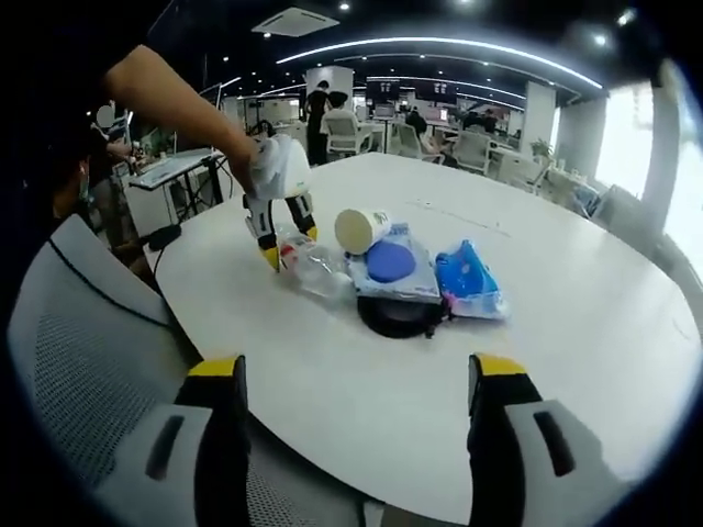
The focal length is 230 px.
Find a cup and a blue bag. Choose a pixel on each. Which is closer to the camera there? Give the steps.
Cup: pixel (363, 231), depth: about 34.4 cm
Blue bag: pixel (467, 280), depth: about 30.6 cm
Compare the depths: 30.6 < 34.4
Closer: blue bag
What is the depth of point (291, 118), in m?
4.753
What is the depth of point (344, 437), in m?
0.164
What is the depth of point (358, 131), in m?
2.710
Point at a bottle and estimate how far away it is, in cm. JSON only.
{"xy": [313, 269], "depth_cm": 30.7}
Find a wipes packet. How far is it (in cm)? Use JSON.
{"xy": [393, 269], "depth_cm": 32.5}
